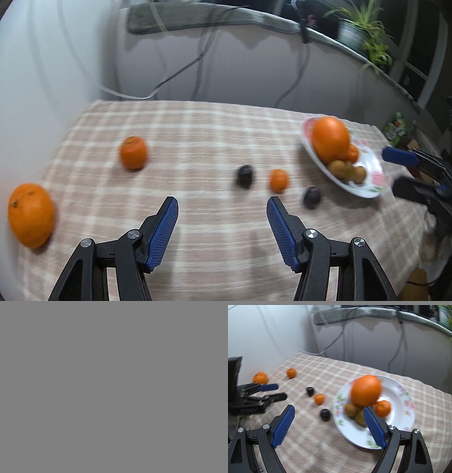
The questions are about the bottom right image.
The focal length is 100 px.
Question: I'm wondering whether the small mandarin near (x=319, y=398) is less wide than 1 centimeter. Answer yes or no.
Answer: no

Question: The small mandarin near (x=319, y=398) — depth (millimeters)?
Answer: 238 millimeters

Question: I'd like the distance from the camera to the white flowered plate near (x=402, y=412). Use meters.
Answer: 0.157 meters

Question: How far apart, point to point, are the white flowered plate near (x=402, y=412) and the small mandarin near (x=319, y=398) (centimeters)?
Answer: 19.8 centimeters

